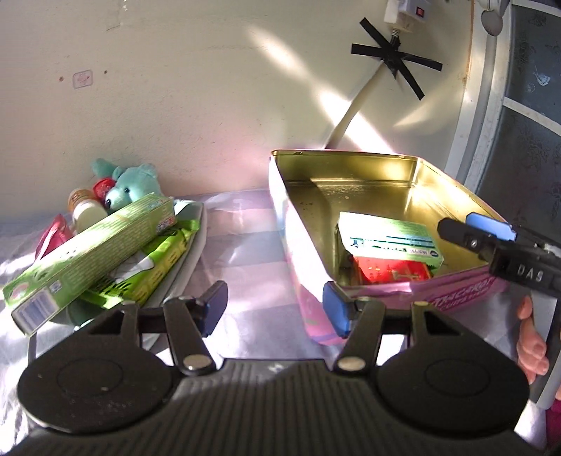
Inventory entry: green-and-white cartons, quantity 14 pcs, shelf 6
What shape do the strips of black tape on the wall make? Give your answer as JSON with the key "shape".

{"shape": "star"}

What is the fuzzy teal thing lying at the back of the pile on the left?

It looks like a teal stuffed toy.

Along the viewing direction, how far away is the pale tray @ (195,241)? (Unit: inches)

10.6

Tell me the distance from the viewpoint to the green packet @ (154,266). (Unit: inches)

8.3

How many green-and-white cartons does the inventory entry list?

The entry lists 14 pcs of green-and-white cartons.

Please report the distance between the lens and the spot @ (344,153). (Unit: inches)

17.0

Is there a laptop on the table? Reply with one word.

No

